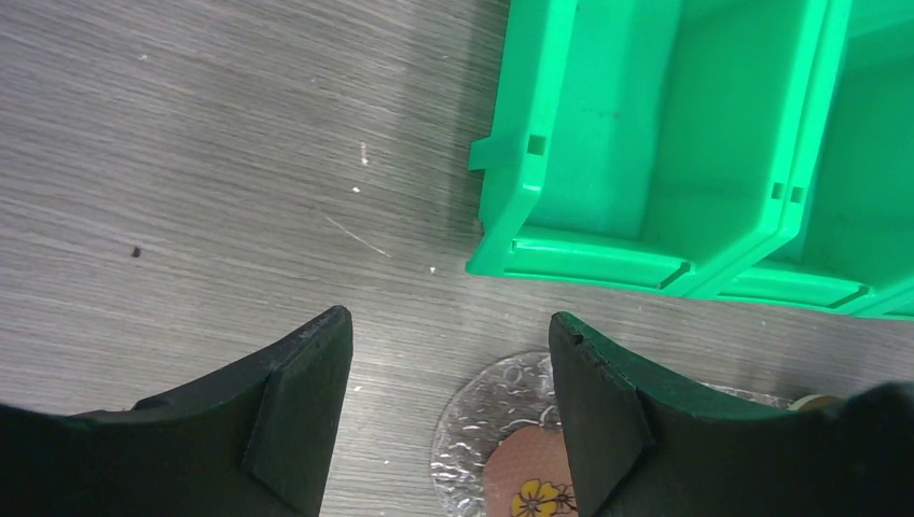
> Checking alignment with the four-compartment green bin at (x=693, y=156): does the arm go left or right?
right
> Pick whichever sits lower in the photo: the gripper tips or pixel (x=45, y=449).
pixel (x=45, y=449)
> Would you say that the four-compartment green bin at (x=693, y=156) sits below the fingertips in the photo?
no
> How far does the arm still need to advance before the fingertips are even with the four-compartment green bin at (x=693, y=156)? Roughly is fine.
0.11 meters
